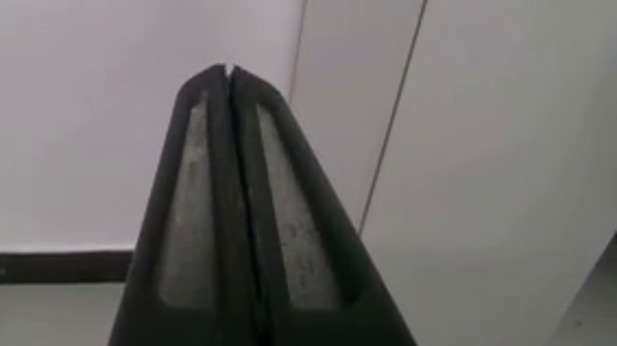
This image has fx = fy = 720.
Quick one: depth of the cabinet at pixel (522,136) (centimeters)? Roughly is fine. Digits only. 49
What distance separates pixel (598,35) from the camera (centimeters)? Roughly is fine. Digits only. 44
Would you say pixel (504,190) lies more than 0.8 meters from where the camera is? no
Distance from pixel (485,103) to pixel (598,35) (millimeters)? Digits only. 72
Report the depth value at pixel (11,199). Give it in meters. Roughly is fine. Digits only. 0.73
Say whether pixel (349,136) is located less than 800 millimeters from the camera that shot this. yes
